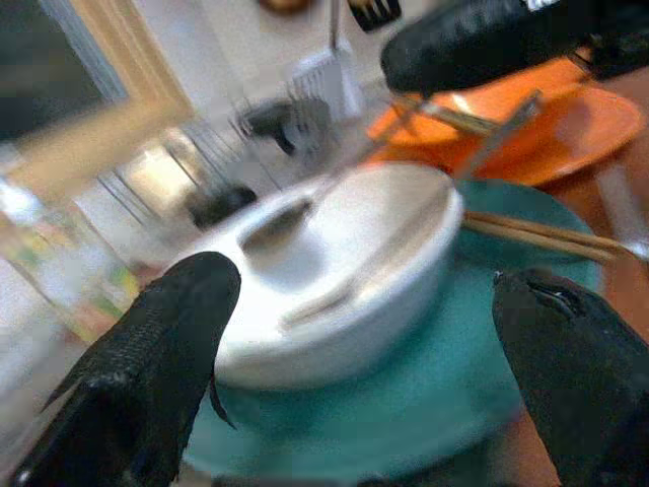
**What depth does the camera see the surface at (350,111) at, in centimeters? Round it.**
62

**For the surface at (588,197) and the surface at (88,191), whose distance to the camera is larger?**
surface at (88,191)

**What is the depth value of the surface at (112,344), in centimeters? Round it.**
6

